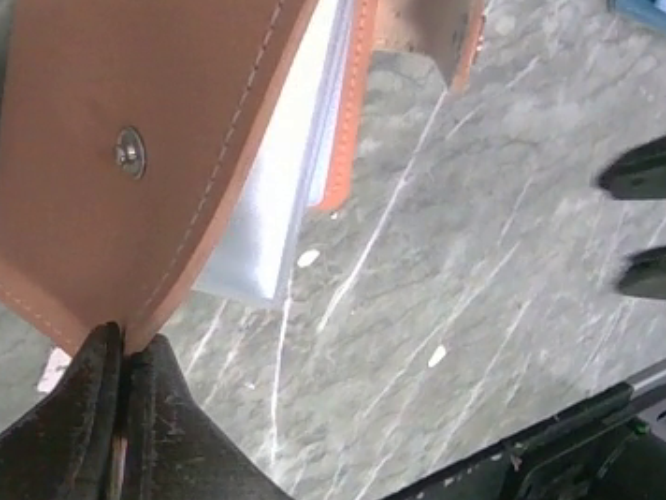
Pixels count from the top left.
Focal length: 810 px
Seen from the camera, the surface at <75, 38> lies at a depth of 137mm.
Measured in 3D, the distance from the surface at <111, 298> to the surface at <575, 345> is 336mm.
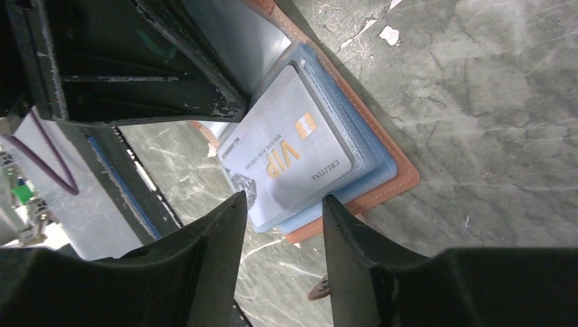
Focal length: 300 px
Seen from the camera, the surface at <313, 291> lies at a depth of 204mm.
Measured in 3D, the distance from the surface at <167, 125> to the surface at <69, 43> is 128mm.
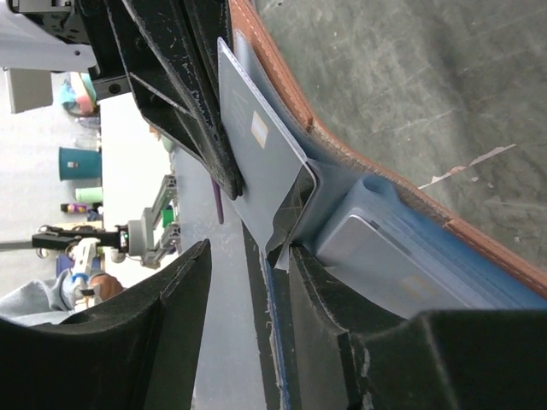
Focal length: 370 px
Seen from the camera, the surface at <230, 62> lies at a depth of 118mm.
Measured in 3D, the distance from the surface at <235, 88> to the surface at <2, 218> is 2930mm.
